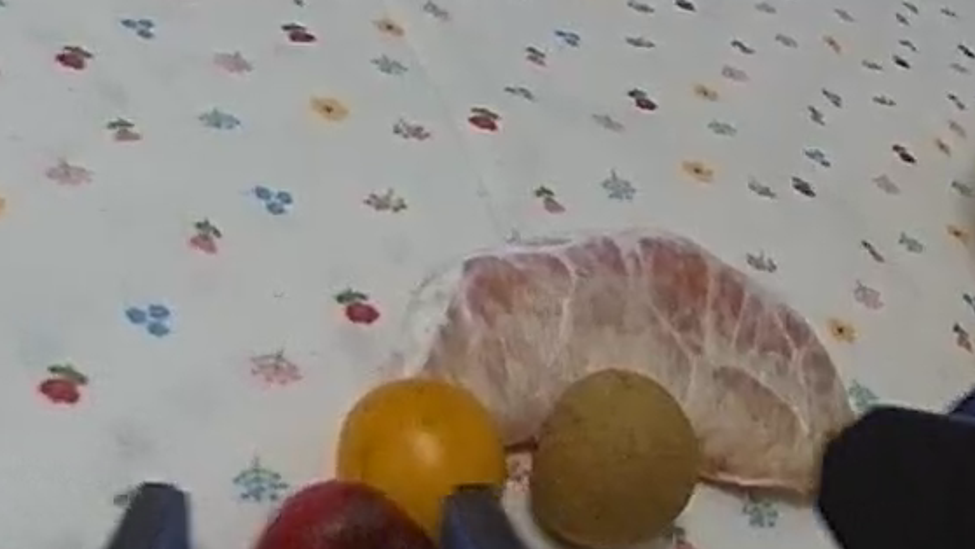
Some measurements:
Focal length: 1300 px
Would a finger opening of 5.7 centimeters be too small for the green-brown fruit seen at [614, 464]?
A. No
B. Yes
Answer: A. No
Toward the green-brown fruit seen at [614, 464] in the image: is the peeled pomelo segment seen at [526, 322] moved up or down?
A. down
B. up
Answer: A. down
